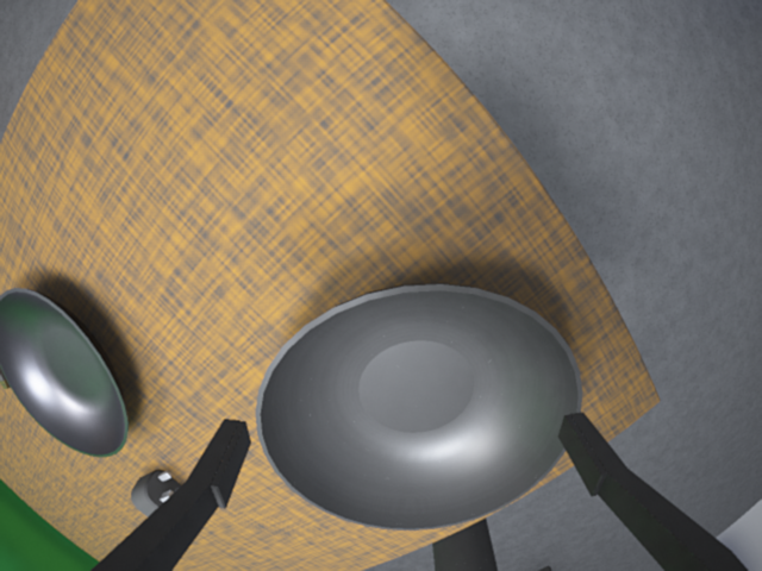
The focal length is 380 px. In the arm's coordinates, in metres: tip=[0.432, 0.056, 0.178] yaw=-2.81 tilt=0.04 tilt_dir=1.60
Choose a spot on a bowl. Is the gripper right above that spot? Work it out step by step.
Bowl: at (418, 406)
Where the gripper would land: (398, 305)
Error right in the picture ≈ 0.016 m
Error up in the picture ≈ -0.085 m
Picture right, in the arm's axes = (cos(yaw), sin(yaw)) = (cos(-2.81), sin(-2.81)) = (-0.946, -0.326)
Picture up, in the arm's axes = (-sin(yaw), cos(yaw)) = (0.326, -0.946)
Move = error right × picture right + error up × picture up = 0.016 × (-0.946, -0.326) + (-0.085) × (0.326, -0.946) = (-0.043, 0.075) m
Goal = tip + move = (0.432, 0.056) + (-0.043, 0.075) = (0.389, 0.131) m
Length of the move = √((-0.043)² + 0.075²) = 0.086 m
Lined up (within 0.02 m)? 0.086 ≥ 0.02, so no
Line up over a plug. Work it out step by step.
Plug: at (152, 490)
Where the gripper would land: (398, 305)
Error right in the picture ≈ -0.220 m
Error up in the picture ≈ -0.187 m
Picture right, in the arm's axes = (cos(yaw), sin(yaw)) = (cos(-2.81), sin(-2.81)) = (-0.946, -0.326)
Picture up, in the arm's axes = (-sin(yaw), cos(yaw)) = (0.326, -0.946)
Move = error right × picture right + error up × picture up = -0.220 × (-0.946, -0.326) + (-0.187) × (0.326, -0.946) = (0.147, 0.249) m
Goal = tip + move = (0.432, 0.056) + (0.147, 0.249) = (0.579, 0.305) m
Length of the move = √(0.147² + 0.249²) = 0.289 m
Lined up already (within 0.02 m)? 0.289 ≥ 0.02, so no
